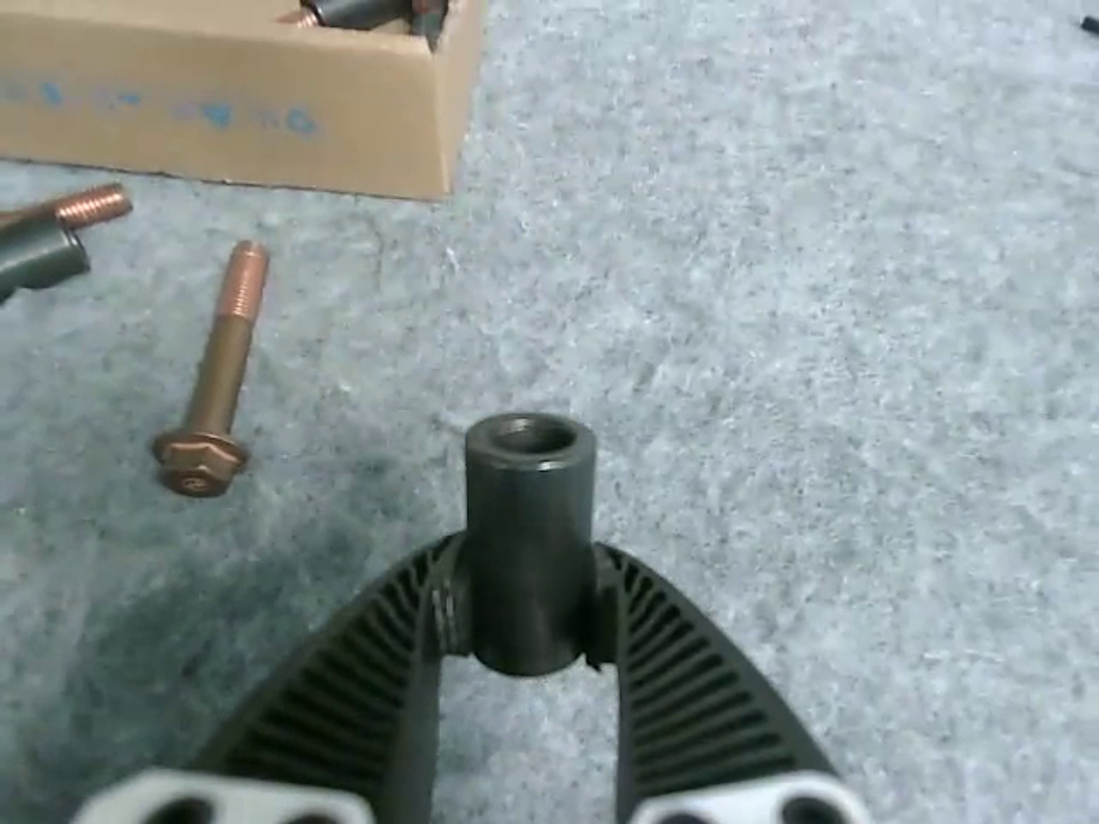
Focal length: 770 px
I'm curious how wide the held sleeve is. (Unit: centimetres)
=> 1.8 cm.
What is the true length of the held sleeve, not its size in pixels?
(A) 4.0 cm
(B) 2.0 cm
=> (A) 4.0 cm
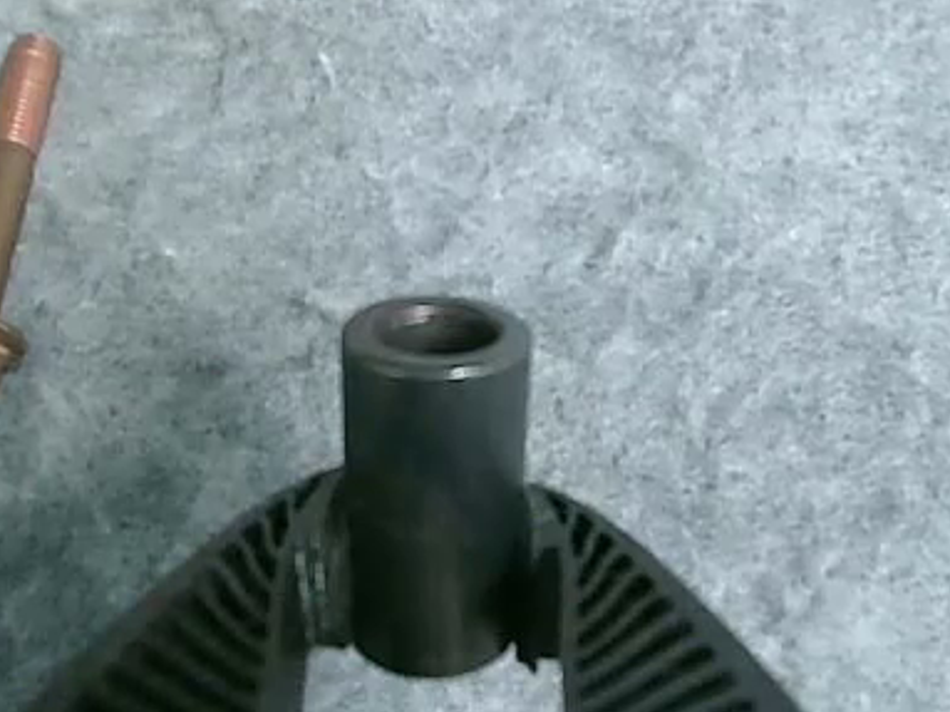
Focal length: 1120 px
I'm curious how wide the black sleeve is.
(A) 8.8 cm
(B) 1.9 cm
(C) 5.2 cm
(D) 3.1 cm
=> (B) 1.9 cm
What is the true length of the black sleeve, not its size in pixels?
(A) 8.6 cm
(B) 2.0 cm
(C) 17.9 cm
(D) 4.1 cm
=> (D) 4.1 cm
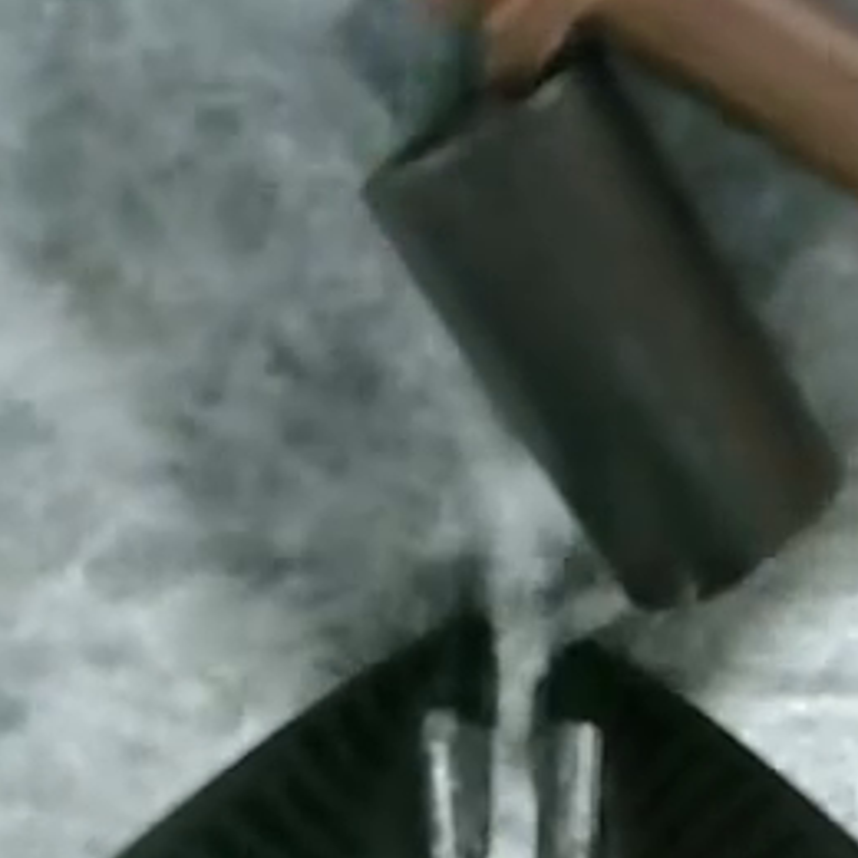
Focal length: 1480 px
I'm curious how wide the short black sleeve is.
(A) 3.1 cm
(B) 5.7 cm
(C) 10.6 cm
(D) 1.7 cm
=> (D) 1.7 cm
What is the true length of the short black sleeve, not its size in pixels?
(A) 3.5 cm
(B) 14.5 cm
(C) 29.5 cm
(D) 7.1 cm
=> (A) 3.5 cm
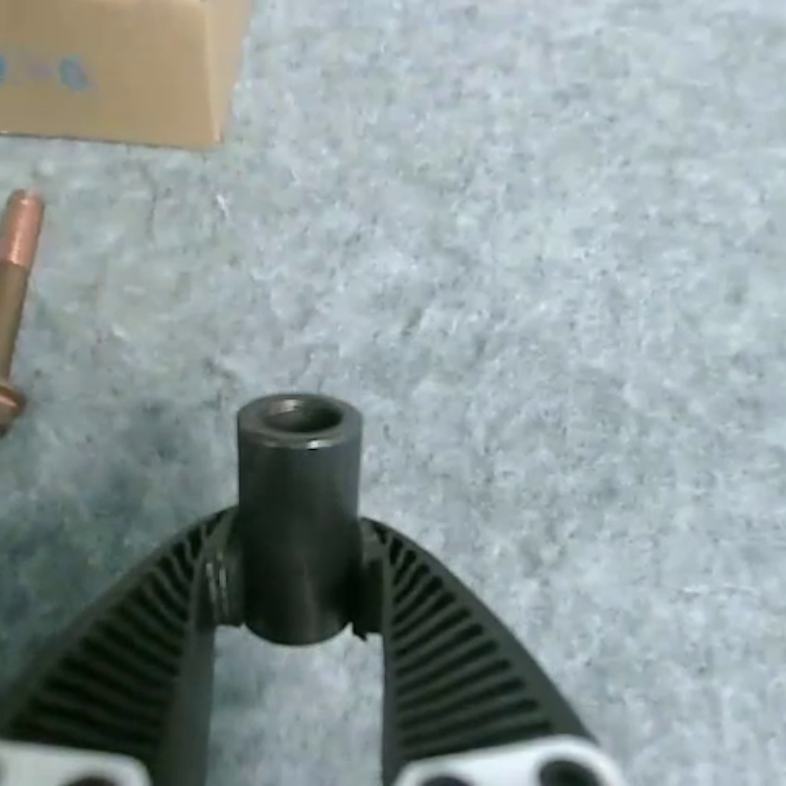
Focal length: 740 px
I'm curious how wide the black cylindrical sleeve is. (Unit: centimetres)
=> 1.8 cm.
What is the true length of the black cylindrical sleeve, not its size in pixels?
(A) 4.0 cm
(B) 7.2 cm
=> (A) 4.0 cm
